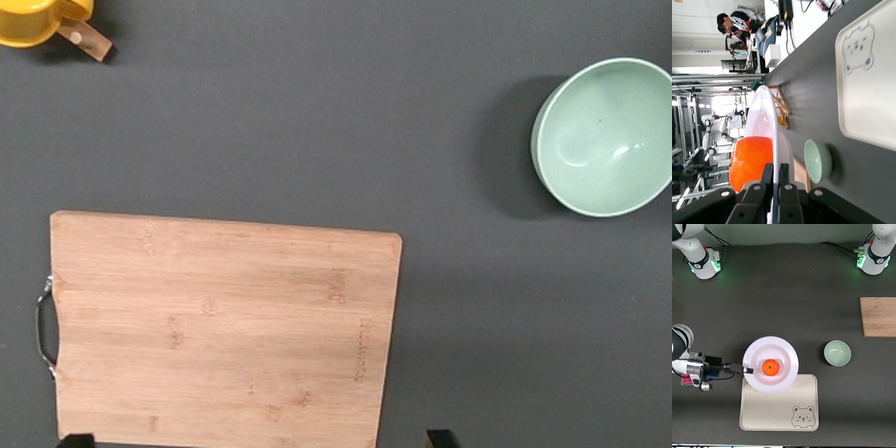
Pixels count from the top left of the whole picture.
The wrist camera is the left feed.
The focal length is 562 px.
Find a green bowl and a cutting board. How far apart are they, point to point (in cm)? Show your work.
Green bowl: at (611, 139), depth ≈ 52.4 cm
Cutting board: at (220, 331), depth ≈ 55.4 cm
Difference across the image ≈ 41.6 cm
Depth difference = 55.4 - 52.4 = 3.0 cm
Total distance = √(difference across the image² + depth difference²) = √(41.6² + 3.0²) = 41.7 cm
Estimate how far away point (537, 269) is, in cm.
56.2
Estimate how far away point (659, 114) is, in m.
0.50
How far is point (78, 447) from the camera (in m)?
0.14
